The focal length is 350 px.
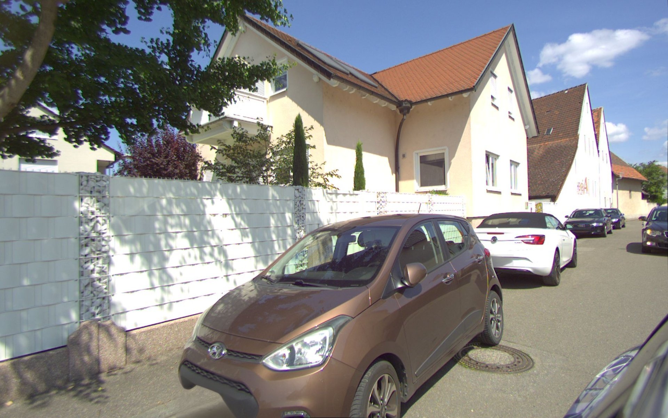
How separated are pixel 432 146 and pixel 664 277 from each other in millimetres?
6812

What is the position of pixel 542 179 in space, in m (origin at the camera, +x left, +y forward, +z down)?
(-13.33, 21.56, -1.53)

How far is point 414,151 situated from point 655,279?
7.36 m

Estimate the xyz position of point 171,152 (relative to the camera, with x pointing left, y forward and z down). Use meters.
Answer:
(6.18, 13.49, -1.96)

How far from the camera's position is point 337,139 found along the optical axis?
1045 cm

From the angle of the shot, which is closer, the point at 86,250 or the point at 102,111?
the point at 86,250

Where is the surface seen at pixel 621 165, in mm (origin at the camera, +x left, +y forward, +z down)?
(-33663, 39809, -4378)

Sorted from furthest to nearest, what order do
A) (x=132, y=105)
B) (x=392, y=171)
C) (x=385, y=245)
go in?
(x=392, y=171), (x=132, y=105), (x=385, y=245)

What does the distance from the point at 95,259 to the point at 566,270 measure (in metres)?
9.59

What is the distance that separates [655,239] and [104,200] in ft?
45.6

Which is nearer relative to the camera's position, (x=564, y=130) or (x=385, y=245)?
(x=385, y=245)

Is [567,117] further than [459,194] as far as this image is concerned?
Yes

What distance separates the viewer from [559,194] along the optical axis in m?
19.5

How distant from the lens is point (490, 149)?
12.5 metres

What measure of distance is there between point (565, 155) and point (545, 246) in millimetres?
20136

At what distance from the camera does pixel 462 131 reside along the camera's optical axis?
1129 centimetres

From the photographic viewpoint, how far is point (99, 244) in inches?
140

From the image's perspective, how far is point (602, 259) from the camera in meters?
9.59

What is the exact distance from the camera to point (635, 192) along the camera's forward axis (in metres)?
41.1

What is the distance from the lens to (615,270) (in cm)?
805

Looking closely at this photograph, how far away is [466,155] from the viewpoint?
11.2 m

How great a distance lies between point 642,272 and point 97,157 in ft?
100

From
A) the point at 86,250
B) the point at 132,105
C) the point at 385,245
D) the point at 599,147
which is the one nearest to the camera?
the point at 86,250
